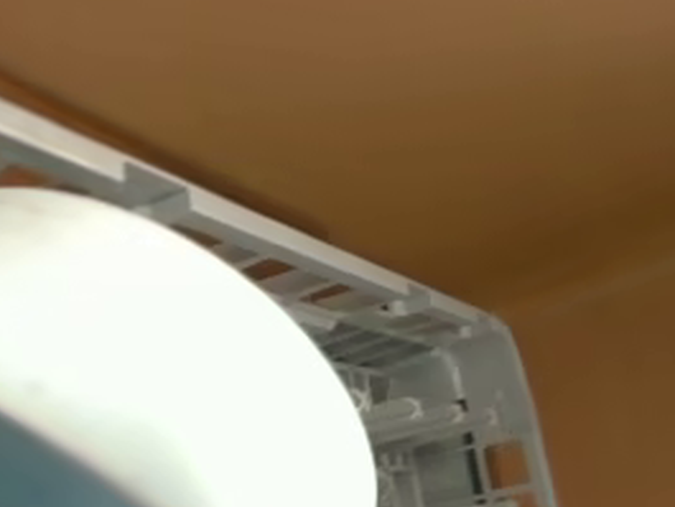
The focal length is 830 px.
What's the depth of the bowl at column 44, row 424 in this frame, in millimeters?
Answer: approx. 89 millimeters
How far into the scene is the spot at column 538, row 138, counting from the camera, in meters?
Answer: approx. 0.50 meters
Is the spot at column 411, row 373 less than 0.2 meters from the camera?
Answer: no
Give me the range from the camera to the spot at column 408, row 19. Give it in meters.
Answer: approx. 0.38 meters
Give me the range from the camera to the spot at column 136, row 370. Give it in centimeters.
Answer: approx. 10 centimeters
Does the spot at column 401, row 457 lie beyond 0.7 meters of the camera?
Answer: no
